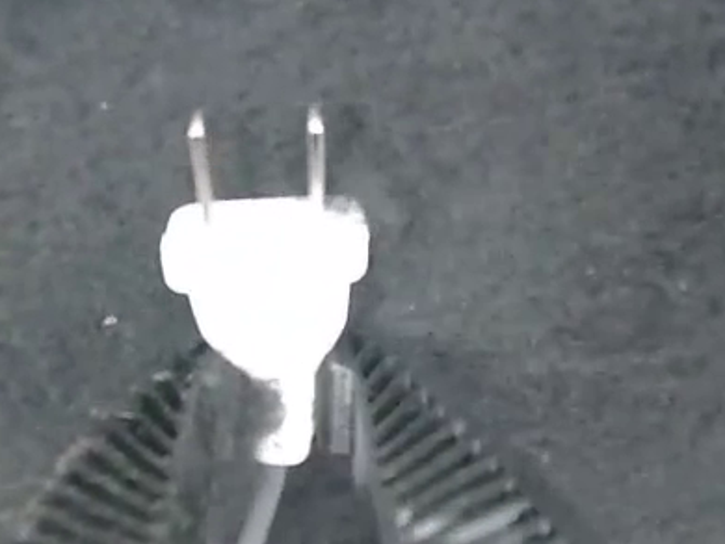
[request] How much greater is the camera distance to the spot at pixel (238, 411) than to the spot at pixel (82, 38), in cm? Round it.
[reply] 2 centimetres
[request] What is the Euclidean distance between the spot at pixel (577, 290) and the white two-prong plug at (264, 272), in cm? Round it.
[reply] 4 centimetres
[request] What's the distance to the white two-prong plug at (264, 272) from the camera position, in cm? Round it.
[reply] 10 centimetres
